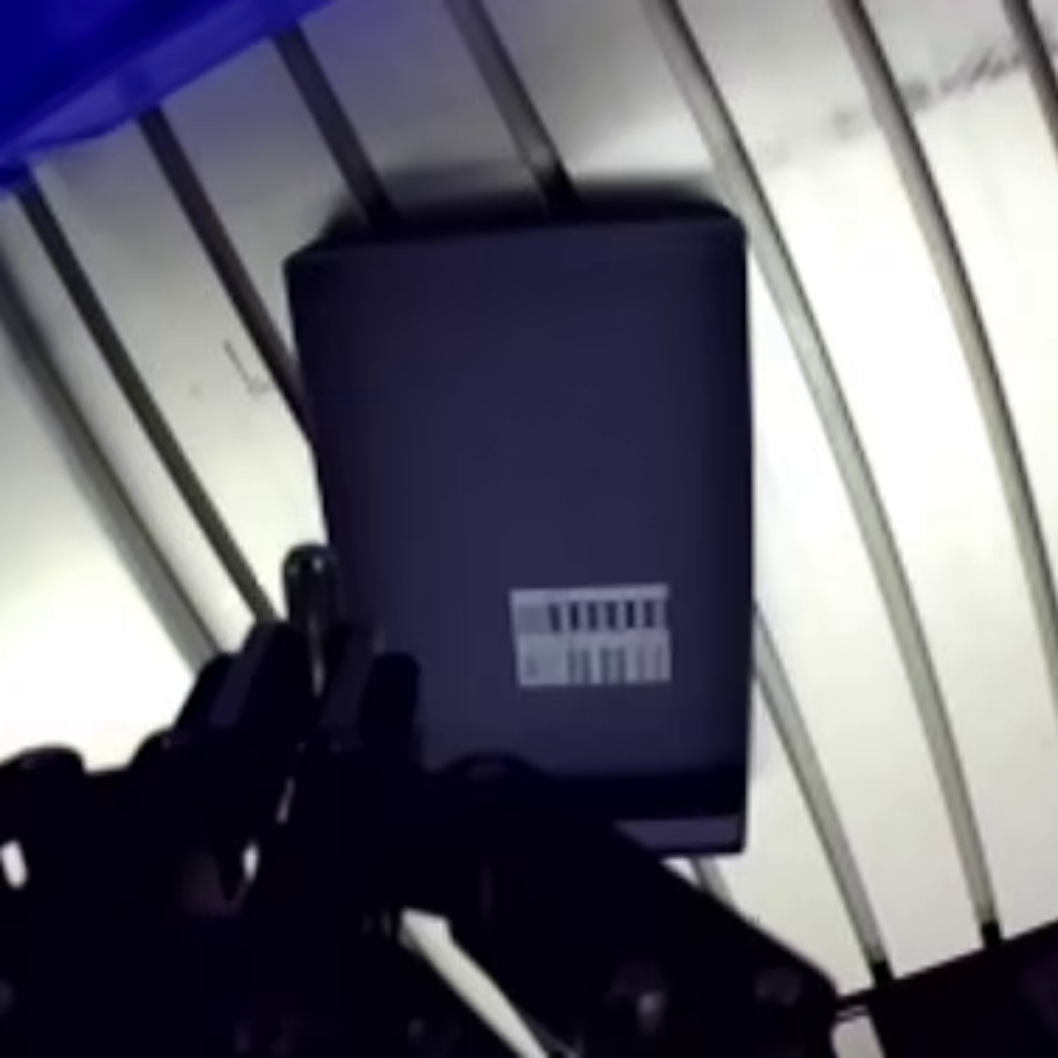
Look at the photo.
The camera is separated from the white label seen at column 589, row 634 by 35.0 cm.
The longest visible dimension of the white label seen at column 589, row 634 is 5.1 cm.
